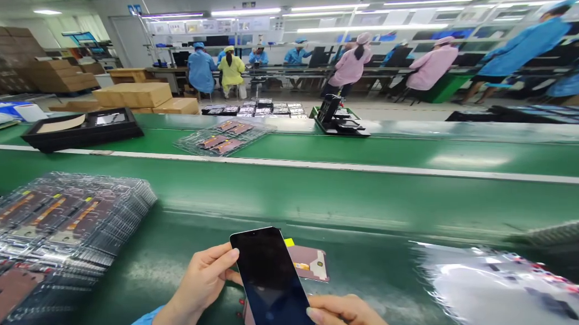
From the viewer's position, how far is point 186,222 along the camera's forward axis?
367 mm

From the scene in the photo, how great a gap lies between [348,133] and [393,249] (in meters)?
0.716

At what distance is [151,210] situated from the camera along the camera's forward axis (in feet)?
1.231

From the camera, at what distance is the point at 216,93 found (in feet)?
13.970

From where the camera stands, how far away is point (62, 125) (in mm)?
547

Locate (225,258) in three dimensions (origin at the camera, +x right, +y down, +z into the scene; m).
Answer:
(-0.083, 0.176, 0.210)

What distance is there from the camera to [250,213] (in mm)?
450

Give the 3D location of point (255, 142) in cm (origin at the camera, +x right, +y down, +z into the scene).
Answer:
(-15.9, -12.3, 81.4)

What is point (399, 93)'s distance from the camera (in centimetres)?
486.3

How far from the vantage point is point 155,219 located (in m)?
0.353

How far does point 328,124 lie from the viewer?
1226 millimetres

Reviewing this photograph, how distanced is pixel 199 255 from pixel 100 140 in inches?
35.05

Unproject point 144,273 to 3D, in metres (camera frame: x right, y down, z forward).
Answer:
(-0.276, 0.293, 0.249)

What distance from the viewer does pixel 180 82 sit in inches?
144.55

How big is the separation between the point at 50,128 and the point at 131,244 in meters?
0.894

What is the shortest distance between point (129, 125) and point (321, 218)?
0.946 m

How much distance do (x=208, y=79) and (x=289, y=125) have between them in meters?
3.255
